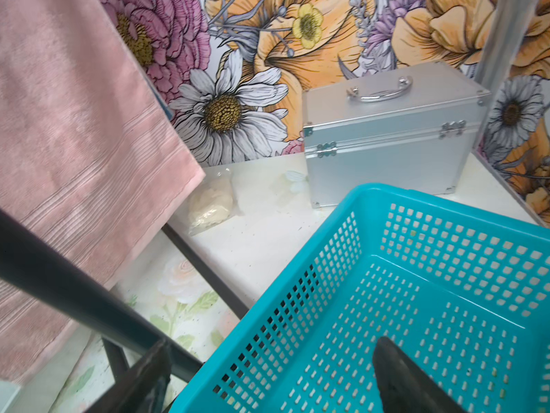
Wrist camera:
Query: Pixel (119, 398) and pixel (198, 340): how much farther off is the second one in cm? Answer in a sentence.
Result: I'd say 26.0 centimetres.
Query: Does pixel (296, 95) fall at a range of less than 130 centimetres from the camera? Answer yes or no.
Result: yes
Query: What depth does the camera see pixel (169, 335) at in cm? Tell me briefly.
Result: 33.6 centimetres or so.
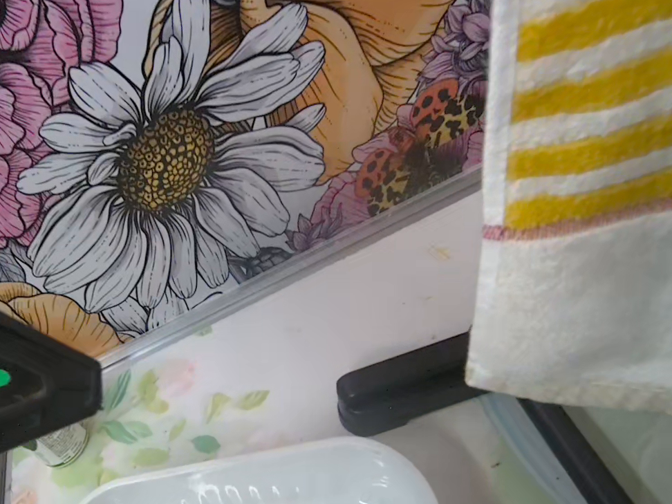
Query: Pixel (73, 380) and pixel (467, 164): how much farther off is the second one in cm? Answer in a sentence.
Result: I'd say 47.6 centimetres.
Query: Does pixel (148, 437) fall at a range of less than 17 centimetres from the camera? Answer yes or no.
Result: no
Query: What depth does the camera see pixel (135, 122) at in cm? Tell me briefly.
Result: 39.2 centimetres or so.
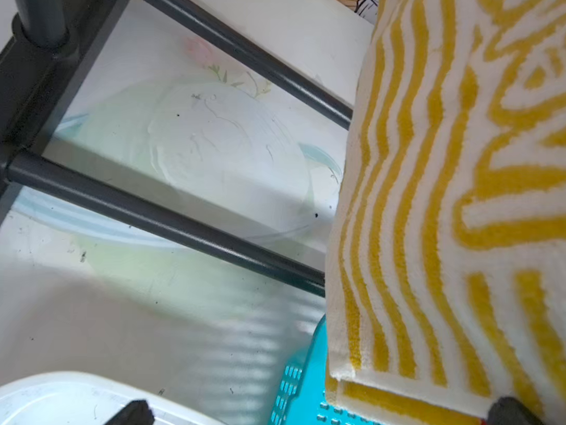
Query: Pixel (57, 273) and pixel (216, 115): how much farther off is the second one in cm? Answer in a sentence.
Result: I'd say 6.9 centimetres.
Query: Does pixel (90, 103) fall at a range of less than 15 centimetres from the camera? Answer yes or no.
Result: no
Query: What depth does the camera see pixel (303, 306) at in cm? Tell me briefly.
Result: 31.6 centimetres or so.
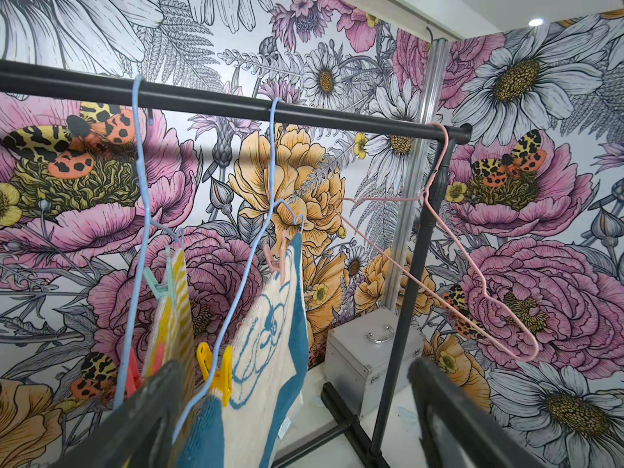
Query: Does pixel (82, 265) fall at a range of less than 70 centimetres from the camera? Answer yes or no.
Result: yes
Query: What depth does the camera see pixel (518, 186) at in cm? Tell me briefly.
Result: 68.5 centimetres or so.
